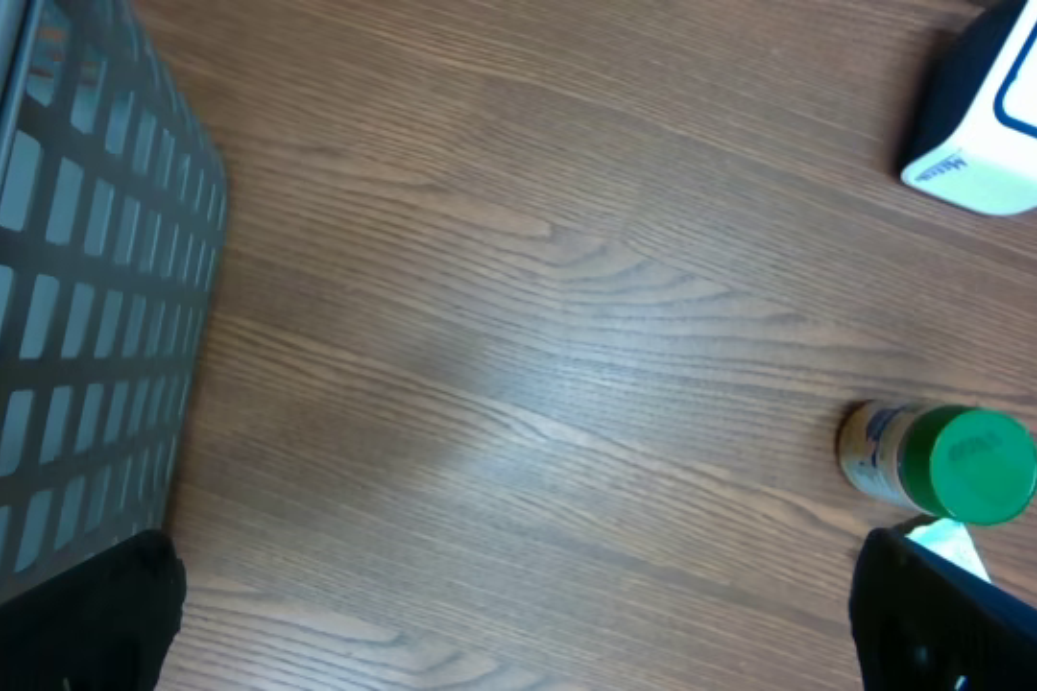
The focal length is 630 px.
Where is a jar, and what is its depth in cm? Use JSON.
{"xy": [941, 459], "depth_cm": 34.3}
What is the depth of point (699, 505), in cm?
41.7
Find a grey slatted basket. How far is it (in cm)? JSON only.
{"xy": [50, 185], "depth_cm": 17.2}
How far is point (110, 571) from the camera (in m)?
0.08
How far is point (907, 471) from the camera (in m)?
0.36
